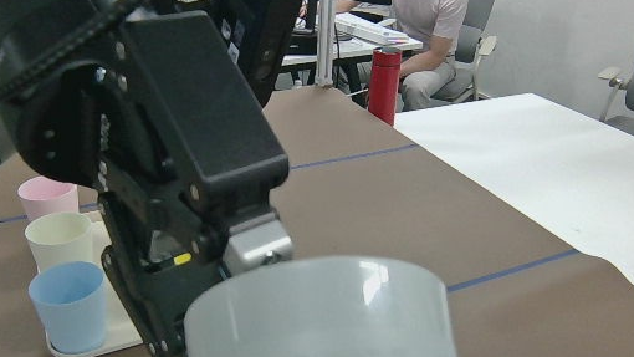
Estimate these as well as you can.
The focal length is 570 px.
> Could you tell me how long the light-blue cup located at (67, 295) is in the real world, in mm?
Best guess, 98 millimeters.
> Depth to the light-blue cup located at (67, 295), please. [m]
Maybe 0.648 meters.
